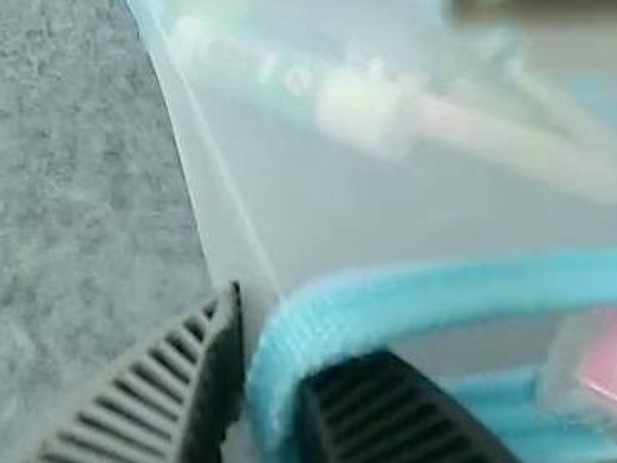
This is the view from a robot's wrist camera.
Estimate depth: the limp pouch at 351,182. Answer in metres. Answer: 0.195 metres
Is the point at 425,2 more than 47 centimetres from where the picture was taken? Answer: No
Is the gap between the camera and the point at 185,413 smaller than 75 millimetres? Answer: No
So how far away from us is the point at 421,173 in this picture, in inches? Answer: 7.7 inches
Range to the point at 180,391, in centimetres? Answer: 10.6 centimetres
